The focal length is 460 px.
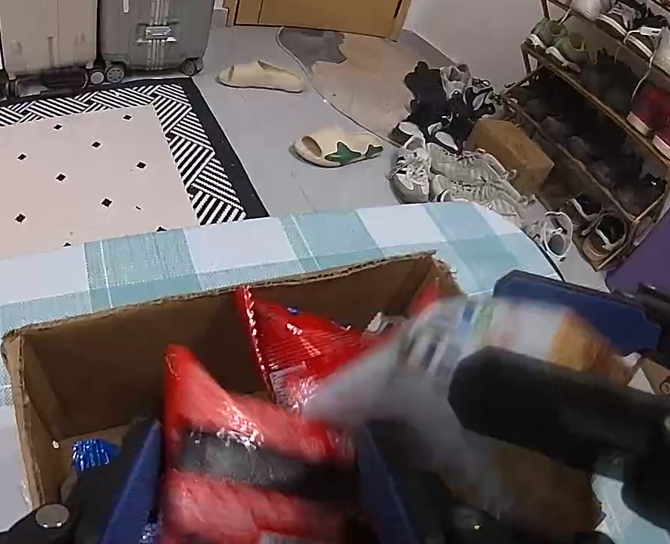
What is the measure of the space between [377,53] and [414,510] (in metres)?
2.707

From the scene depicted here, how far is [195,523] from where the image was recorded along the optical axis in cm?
10.2

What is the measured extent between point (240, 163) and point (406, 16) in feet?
5.897

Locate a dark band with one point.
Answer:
(246,475)

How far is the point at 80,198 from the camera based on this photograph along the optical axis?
1021 mm

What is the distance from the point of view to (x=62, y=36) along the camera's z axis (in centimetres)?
113.1

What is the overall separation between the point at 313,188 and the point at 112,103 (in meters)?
0.743

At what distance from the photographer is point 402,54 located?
2564 millimetres

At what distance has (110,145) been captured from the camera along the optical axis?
1190mm

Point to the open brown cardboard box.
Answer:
(68,354)

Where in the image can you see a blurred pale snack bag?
(433, 348)

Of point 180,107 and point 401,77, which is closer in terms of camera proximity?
point 180,107

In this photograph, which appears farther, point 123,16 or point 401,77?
point 401,77

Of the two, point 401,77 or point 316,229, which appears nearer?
point 316,229

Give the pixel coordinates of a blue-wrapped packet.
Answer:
(94,455)

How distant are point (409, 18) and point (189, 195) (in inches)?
83.39

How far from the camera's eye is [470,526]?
0.071m

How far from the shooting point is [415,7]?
7.970ft

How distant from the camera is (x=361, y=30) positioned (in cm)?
229.0

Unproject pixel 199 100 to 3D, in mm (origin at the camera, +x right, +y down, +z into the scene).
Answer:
(-450, -607, 1475)

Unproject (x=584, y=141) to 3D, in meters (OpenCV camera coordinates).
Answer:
(1.078, -0.568, 1.696)
